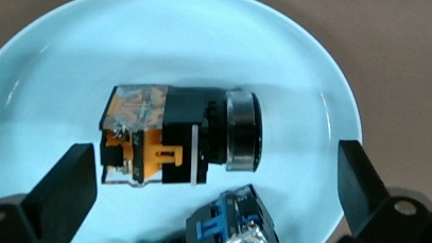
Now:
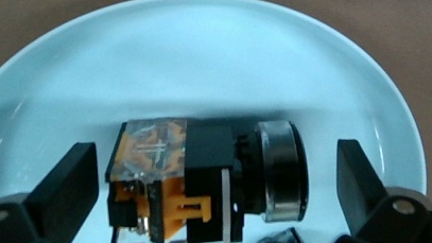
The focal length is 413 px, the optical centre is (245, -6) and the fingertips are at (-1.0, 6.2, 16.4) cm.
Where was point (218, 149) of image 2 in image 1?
[191, 111]
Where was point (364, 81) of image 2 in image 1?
[318, 67]
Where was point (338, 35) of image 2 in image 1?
[299, 28]
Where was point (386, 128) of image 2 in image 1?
[333, 107]
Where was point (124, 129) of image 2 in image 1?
[115, 92]
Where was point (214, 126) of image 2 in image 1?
[190, 93]
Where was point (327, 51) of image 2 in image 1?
[289, 40]
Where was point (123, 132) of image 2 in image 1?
[114, 93]
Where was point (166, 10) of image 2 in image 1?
out of view
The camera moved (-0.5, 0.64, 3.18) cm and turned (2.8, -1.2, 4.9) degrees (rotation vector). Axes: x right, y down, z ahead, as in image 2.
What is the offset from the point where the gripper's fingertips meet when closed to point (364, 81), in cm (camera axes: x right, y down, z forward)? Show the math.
Match in image 1: (318, 67)
Lens distortion: small
Without the rotation = (318, 67) rotated by (-2.8, 1.2, -4.9) degrees = (335, 81)
Shift in x = 335 − 364 = -29 px
Pixels from centre = 335 − 245 = 90 px
Depth = (focal length × move right − pixels from centre × move ahead) / shift = (413 × (-0.5) − 90 × 3.18) / (-29) = (-206.5 − 286.2) / (-29) = -492.7 / (-29) = 17.0 cm
Right of the camera = (x − centre x) × depth / focal length = (364 − 245) × 17.0 / 413 = 4.9 cm
Down from the camera = (y − centre y) × depth / focal length = (81 − (-6)) × 17.0 / 413 = 3.6 cm
Offset = (right, down, depth) − fingertips = (4.9, 3.6, 17.0) − (-1.0, 6.2, 16.4) = (5.9, -2.6, 0.6) cm
Between the fingers? no
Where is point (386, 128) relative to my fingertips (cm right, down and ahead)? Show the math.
Match in image 1: (333, 107)
Lens distortion: small
Without the rotation = (333, 107) rotated by (-2.8, 1.2, -4.9) degrees = (354, 121)
Shift in x = 354 − 386 = -32 px
Pixels from centre = 354 − 245 = 109 px
Depth = (focal length × move right − pixels from centre × move ahead) / shift = (413 × (-0.5) − 109 × 3.18) / (-32) = (-206.5 − 346.62) / (-32) = -553.12 / (-32) = 17.3 cm
Right of the camera = (x − centre x) × depth / focal length = (386 − 245) × 17.3 / 413 = 5.9 cm
Down from the camera = (y − centre y) × depth / focal length = (128 − (-6)) × 17.3 / 413 = 5.6 cm
Offset = (right, down, depth) − fingertips = (5.9, 5.6, 17.3) − (-1.0, 6.2, 16.4) = (6.9, -0.6, 0.9) cm
Between the fingers? no
